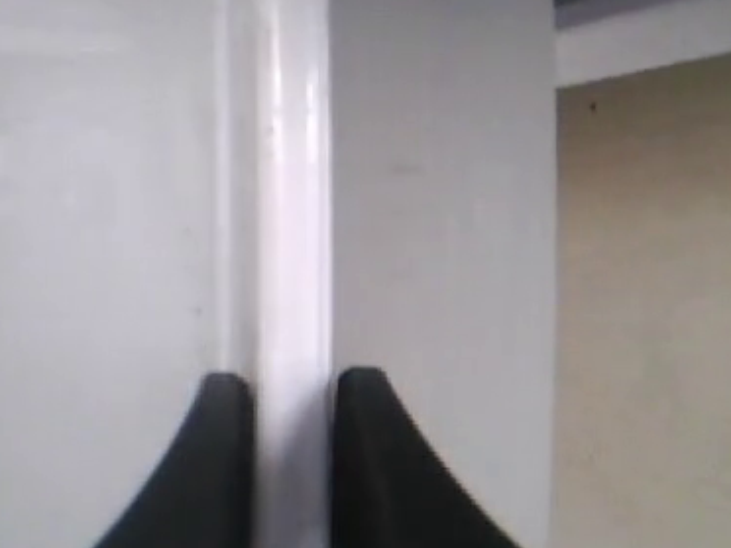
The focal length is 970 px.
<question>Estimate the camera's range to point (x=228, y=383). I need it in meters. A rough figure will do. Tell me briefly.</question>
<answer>Point (x=228, y=383) lies at roughly 0.11 m from the camera.</answer>
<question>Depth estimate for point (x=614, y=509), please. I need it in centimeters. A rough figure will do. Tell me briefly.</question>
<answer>The z-distance from the camera to point (x=614, y=509) is 25 cm.</answer>
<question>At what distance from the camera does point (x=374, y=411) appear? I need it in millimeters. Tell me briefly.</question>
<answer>From where the picture was taken, point (x=374, y=411) is about 107 mm away.</answer>
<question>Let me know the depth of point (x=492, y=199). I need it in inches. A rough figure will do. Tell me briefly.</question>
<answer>The range from the camera to point (x=492, y=199) is 7 in.</answer>
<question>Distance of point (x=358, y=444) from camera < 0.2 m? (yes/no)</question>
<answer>yes</answer>
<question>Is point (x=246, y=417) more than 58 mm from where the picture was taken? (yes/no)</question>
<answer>yes</answer>
